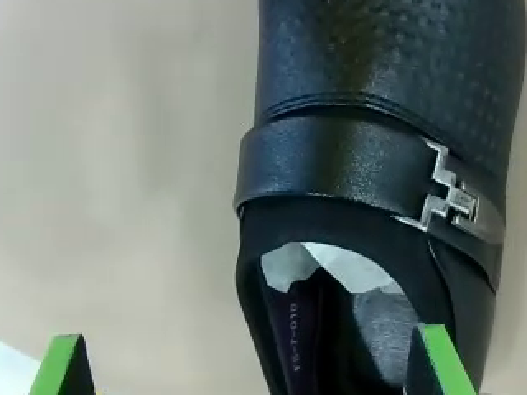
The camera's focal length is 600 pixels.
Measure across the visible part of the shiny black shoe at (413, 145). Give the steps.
Physical span ≈ 8.3 cm
Endpoints: (245, 139), (510, 150)
Apparent span = √((510 − 245)² + (150 − 139)²) = 265 px
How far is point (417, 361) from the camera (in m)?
0.125
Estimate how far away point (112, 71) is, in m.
0.303
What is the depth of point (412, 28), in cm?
16.3
